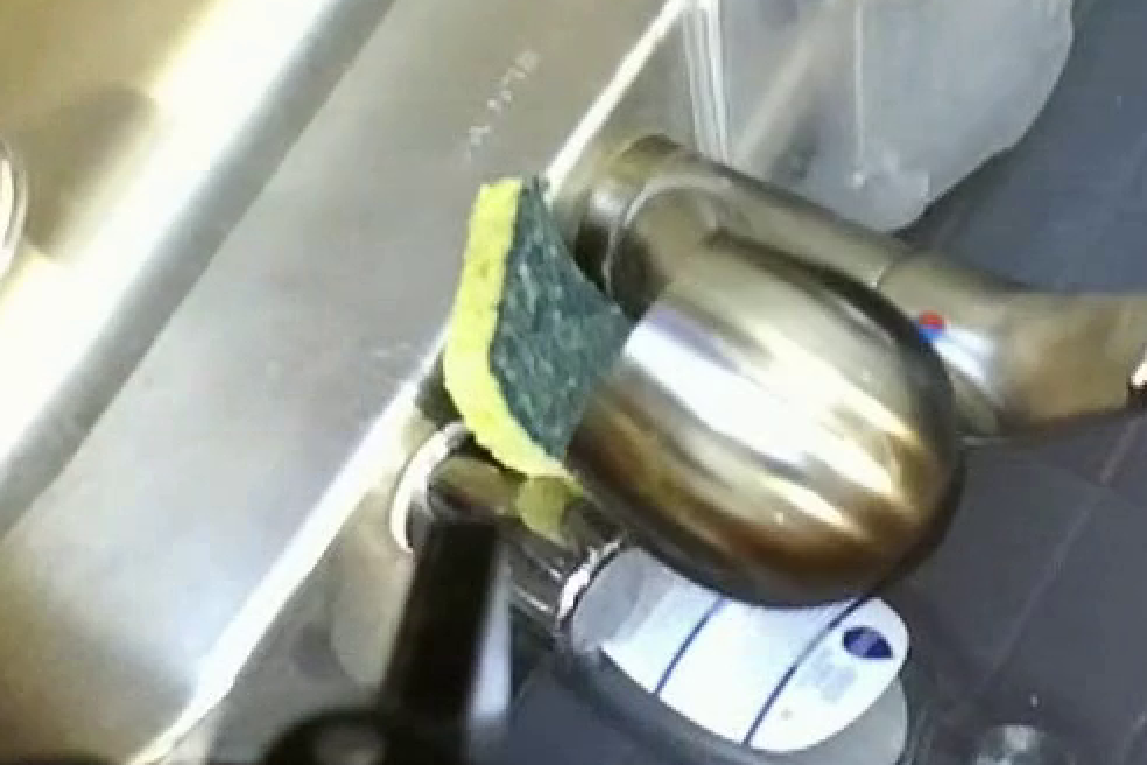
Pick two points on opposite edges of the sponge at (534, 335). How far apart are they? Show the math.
True span: about 6.9 cm
Edge pixels: (505, 465), (560, 227)
Span in the image = sqrt((560 - 505)^2 + (465 - 227)^2) = 244 px
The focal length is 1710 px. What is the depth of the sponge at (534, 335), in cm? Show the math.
Distance from the camera = focal length * true span / span in the image = 1710 * 6.9 / 244 = 48.4 cm
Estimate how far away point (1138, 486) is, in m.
0.567
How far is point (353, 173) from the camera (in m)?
0.530
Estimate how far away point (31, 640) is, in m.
0.498
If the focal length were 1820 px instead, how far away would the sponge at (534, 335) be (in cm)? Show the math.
Distance from the camera = focal length * true span / span in the image = 1820 * 6.9 / 244 = 51.5 cm
